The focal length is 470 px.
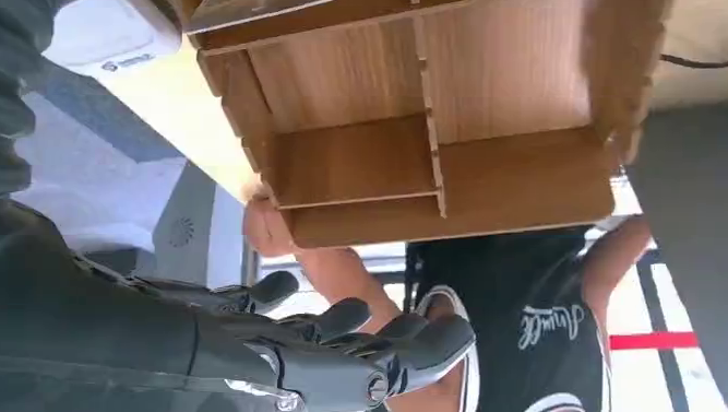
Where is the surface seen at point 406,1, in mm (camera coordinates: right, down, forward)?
(18, -86, 198)

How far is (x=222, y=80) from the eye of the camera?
0.23m

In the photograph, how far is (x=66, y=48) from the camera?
27.4cm

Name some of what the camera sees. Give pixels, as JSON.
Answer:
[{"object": "box", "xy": [453, 58]}]

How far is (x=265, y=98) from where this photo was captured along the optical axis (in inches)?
11.35

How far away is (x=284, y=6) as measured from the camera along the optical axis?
153 mm

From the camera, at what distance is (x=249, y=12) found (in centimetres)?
15.6

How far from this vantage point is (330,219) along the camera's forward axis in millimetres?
303

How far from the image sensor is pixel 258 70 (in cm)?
27.4

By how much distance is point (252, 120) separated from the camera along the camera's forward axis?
26.8cm
